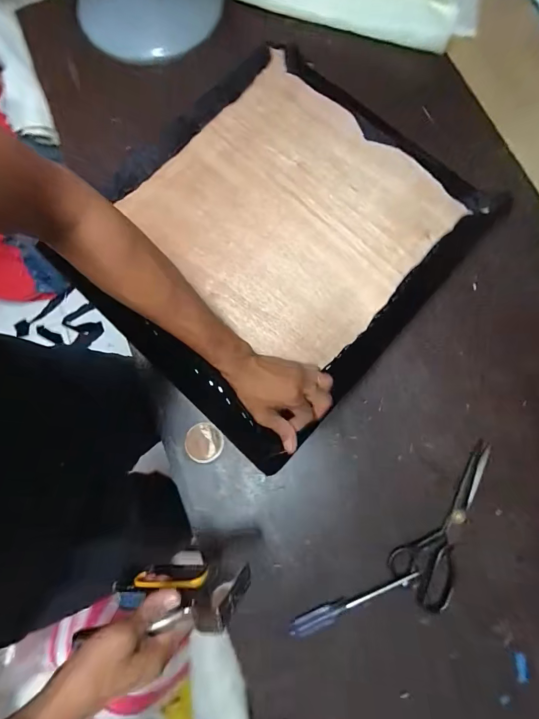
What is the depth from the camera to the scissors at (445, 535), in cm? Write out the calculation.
Edge pixels: (479, 441), (431, 613)
True span across the view ≈ 26.3 cm
Span in pixels = √((479 - 431)² + (613 - 441)²) = 179 px
Focal length ≈ 350 px
Depth = focal length × true span / span in pixels = 350 × 26.3 / 179 = 51.4 cm
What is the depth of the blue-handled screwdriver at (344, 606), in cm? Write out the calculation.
Edge pixels: (289, 632), (417, 572)
True span across the view ≈ 20.0 cm
Span in pixels = √((417 - 289)² + (632 - 572)²) = 141 px
Depth = focal length × true span / span in pixels = 350 × 20.0 / 141 = 49.6 cm
